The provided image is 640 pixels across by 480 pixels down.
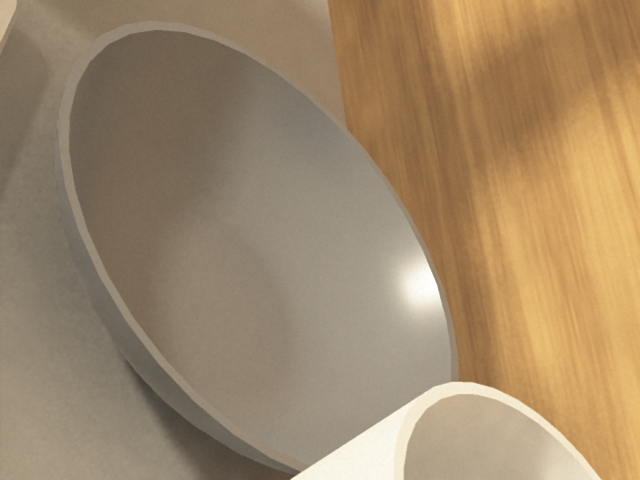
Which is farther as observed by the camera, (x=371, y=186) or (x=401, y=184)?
(x=401, y=184)

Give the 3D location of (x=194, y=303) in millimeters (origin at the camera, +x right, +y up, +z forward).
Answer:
(-34, -17, 494)

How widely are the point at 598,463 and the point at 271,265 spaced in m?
0.275

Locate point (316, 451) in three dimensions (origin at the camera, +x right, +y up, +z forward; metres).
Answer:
(-0.001, -0.056, 0.481)

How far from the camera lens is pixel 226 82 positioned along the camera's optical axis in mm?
526

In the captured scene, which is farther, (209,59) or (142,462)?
(209,59)

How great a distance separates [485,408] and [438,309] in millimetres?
113

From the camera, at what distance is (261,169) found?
0.536 meters

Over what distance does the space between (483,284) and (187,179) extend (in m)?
0.349

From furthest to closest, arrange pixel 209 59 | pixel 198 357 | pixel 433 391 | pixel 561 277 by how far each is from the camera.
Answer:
1. pixel 561 277
2. pixel 209 59
3. pixel 198 357
4. pixel 433 391

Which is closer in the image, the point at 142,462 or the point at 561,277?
the point at 142,462

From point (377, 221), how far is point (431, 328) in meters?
0.038

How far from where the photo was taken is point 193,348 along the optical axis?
0.484 m

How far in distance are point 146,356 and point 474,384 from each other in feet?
0.254

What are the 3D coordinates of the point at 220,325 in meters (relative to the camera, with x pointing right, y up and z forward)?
(-0.027, -0.023, 0.497)

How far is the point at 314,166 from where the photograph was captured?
542mm

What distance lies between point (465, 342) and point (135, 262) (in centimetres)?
37.9

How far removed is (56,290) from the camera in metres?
0.463

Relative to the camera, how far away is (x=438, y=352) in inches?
20.51

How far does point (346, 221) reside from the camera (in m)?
0.542

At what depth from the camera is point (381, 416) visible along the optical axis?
0.504 metres

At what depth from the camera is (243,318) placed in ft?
1.661

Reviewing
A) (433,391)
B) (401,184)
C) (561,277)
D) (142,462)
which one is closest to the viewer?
(433,391)
